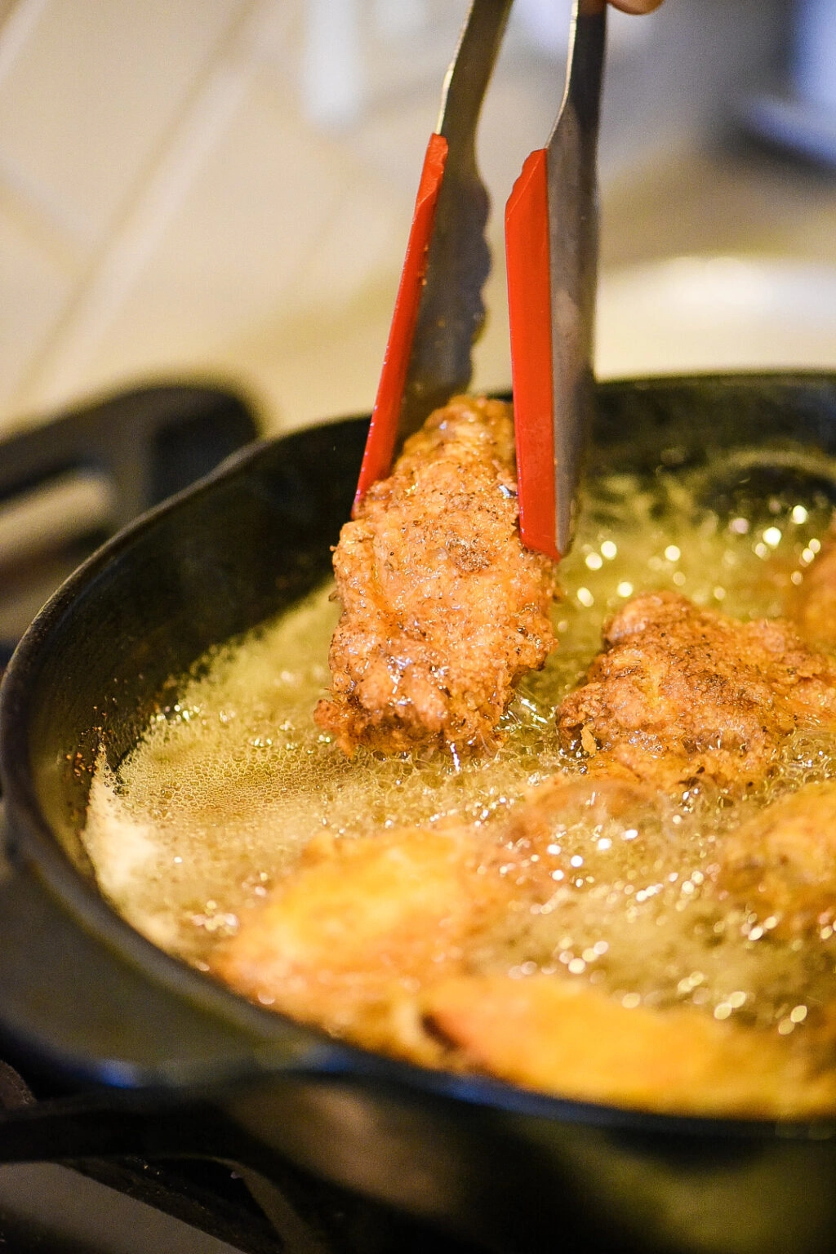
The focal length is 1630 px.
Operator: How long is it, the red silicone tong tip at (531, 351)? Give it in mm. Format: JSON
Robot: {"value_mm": 93}
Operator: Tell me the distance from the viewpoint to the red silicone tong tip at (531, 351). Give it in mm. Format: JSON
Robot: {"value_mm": 383}
